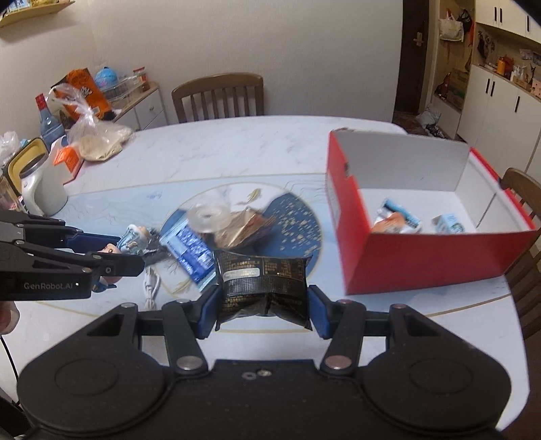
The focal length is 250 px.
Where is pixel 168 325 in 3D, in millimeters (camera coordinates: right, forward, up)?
(-31, 75, -29)

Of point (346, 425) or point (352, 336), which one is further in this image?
point (352, 336)

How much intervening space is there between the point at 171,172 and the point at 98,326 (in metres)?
0.452

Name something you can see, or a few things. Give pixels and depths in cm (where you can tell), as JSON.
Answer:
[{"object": "clear tape roll", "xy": [208, 217]}, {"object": "shiny gold wrapper", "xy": [245, 228], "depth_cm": 29.3}, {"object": "black snack bag", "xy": [262, 286], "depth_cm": 12.3}, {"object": "white cable", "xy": [150, 288]}, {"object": "blue packet", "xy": [189, 254], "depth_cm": 29.5}]

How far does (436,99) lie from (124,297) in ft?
10.572

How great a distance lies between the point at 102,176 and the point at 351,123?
2.094ft

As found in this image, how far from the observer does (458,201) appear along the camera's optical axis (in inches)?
13.92

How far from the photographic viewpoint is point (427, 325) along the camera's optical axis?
0.071m

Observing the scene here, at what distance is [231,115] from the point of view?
1.170m

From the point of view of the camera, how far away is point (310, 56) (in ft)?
3.139

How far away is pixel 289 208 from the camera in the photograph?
14.54 inches

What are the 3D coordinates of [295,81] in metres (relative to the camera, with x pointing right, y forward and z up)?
(0.150, 1.056, 0.753)

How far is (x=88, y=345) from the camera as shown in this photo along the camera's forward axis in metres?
0.055

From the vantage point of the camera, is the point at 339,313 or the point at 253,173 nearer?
the point at 339,313

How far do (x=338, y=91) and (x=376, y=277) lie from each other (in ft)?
3.832

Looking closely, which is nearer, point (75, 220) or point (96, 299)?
point (96, 299)

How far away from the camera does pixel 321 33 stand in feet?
2.822

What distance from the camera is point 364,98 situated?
109.3 centimetres
